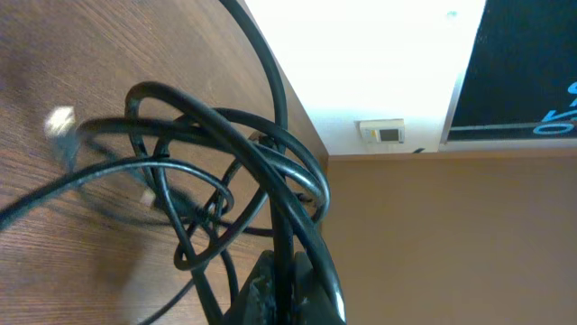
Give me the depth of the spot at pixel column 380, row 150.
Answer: Approximately 98.4cm
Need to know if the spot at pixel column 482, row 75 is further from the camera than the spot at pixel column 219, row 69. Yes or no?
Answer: Yes
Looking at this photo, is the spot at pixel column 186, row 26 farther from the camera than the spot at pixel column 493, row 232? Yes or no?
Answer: No
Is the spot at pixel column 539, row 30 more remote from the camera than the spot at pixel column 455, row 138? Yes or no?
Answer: No
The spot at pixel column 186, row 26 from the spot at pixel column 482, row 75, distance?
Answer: Approximately 63.8cm
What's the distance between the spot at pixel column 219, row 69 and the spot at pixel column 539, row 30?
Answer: Approximately 58.1cm
